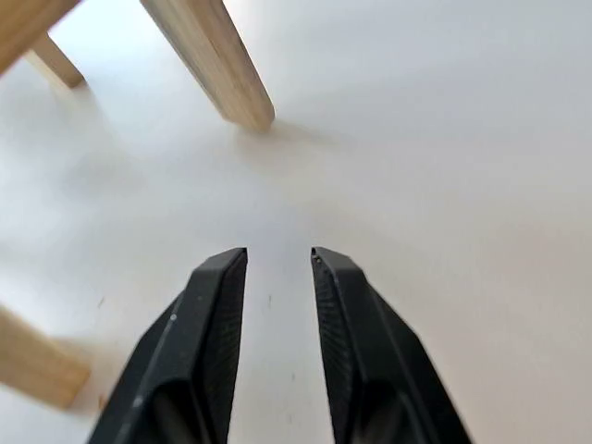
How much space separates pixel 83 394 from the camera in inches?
4.85

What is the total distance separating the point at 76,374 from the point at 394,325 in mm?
139

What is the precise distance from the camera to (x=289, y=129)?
182 mm

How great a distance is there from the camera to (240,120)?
18.8 cm

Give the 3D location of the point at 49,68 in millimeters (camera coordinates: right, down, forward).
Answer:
(-218, -155, 252)

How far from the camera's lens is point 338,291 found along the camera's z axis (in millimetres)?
69

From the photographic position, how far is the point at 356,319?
6.3 cm

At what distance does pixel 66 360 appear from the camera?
123 mm

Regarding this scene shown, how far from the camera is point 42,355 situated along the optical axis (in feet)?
0.37

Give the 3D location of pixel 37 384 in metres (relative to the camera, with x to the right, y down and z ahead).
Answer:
(-0.103, 0.060, 0.113)

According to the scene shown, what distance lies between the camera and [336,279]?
0.236ft

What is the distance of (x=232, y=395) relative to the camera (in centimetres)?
7.3

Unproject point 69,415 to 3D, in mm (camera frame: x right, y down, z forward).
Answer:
(-94, 76, 119)
